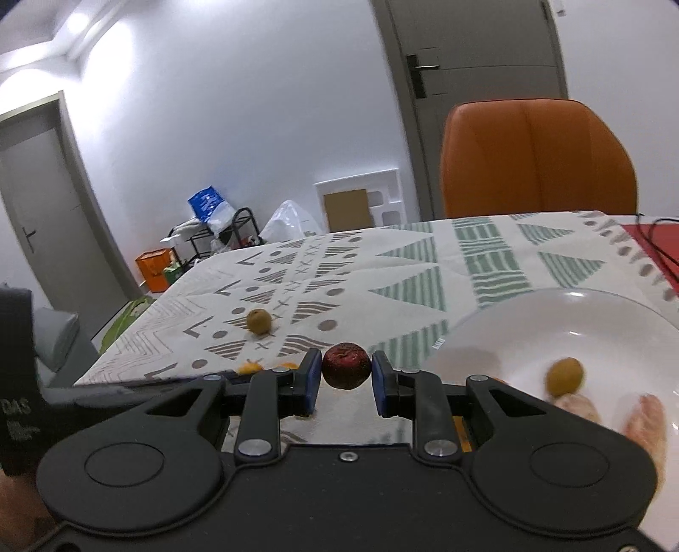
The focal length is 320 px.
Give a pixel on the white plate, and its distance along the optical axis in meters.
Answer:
(509, 322), 0.197 meters

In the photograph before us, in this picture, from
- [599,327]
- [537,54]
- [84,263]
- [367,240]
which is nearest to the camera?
[599,327]

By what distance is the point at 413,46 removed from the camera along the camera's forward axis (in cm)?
117.5

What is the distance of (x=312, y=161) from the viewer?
1617 millimetres

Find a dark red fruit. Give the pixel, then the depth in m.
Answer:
(345, 366), 0.119 m

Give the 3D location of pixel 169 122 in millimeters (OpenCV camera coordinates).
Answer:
(-1167, -1021, 1633)

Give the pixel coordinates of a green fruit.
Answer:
(563, 375)

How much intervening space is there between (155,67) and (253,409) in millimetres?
2309

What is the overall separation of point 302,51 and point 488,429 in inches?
68.26

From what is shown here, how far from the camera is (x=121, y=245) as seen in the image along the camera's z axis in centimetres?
219.1

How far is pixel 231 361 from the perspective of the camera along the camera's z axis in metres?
0.28

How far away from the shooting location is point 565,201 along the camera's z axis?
56.3 centimetres

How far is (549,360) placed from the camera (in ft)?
0.59

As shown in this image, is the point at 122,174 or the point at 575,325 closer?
the point at 575,325

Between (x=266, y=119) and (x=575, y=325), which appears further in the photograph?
(x=266, y=119)

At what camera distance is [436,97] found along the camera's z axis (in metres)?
1.29

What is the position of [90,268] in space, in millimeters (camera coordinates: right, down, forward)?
(-2095, -89, 1934)

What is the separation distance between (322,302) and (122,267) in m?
2.62

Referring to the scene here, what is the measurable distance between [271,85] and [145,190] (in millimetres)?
1277

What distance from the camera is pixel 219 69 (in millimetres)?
1400
